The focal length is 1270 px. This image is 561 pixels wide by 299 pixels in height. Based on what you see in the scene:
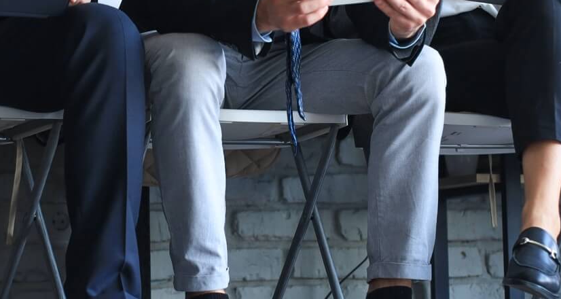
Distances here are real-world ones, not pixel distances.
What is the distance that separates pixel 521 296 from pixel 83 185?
152cm

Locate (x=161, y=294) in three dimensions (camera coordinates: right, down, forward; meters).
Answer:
(-0.29, 0.35, 3.07)

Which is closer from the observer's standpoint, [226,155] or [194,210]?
[194,210]

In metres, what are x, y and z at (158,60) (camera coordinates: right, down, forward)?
(-0.19, -0.14, 1.99)

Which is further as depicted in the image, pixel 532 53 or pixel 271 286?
pixel 271 286

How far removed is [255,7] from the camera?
78.8 inches

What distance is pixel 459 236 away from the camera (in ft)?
11.2

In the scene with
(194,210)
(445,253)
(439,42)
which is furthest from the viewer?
(445,253)

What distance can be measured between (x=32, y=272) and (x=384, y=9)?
1292 mm

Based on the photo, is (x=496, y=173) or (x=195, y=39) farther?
(x=496, y=173)

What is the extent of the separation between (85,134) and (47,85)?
16 cm

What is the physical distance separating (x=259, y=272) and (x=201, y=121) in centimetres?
128

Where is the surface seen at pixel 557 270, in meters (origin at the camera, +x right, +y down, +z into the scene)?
(0.44, 0.19, 2.08)

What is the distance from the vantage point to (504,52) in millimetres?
2253

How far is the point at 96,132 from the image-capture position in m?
1.85

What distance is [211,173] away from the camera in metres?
1.95

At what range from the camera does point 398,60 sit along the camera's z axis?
212 centimetres

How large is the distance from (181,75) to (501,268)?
170 centimetres

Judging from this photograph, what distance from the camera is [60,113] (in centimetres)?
203

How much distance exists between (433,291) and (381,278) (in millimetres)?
999

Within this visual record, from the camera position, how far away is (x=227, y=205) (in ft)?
10.3

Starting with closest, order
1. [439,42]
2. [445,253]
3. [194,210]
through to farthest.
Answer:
1. [194,210]
2. [439,42]
3. [445,253]

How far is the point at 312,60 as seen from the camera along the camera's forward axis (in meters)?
2.22
